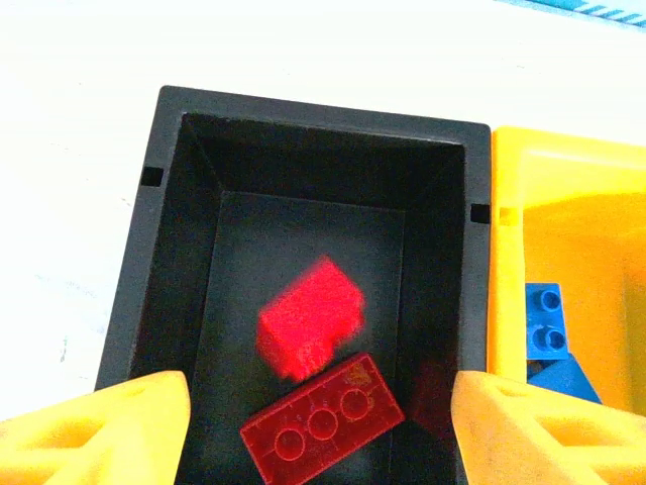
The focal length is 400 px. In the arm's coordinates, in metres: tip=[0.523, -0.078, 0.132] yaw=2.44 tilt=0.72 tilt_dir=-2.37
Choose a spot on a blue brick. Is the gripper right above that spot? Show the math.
Blue brick: at (545, 321)
Going straight down, the gripper lands at: (300, 371)
Offset right in the picture ≈ 0.102 m
Offset up in the picture ≈ 0.021 m
Picture right, in the arm's axes = (cos(yaw), sin(yaw)) = (cos(2.44), sin(2.44)) = (-0.764, 0.645)
Picture up, in the arm's axes = (-sin(yaw), cos(yaw)) = (-0.645, -0.764)
Move = offset right × picture right + offset up × picture up = 0.102 × (-0.764, 0.645) + 0.021 × (-0.645, -0.764) = (-0.091, 0.050) m
Goal = tip + move = (0.523, -0.078) + (-0.091, 0.050) = (0.432, -0.028) m
Length of the move = √((-0.091)² + 0.050²) = 0.104 m
Lined up (within 0.02 m)? 0.104 ≥ 0.02, so no
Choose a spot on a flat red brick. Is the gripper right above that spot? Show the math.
Flat red brick: at (323, 425)
Going straight down, the gripper lands at: (300, 371)
Offset right in the picture ≈ 0.008 m
Offset up in the picture ≈ -0.020 m
Picture right, in the arm's axes = (cos(yaw), sin(yaw)) = (cos(2.44), sin(2.44)) = (-0.764, 0.645)
Picture up, in the arm's axes = (-sin(yaw), cos(yaw)) = (-0.645, -0.764)
Move = offset right × picture right + offset up × picture up = 0.008 × (-0.764, 0.645) + (-0.020) × (-0.645, -0.764) = (0.007, 0.020) m
Goal = tip + move = (0.523, -0.078) + (0.007, 0.020) = (0.530, -0.058) m
Length of the move = √(0.007² + 0.020²) = 0.021 m
Lined up (within 0.02 m)? 0.021 ≥ 0.02, so no
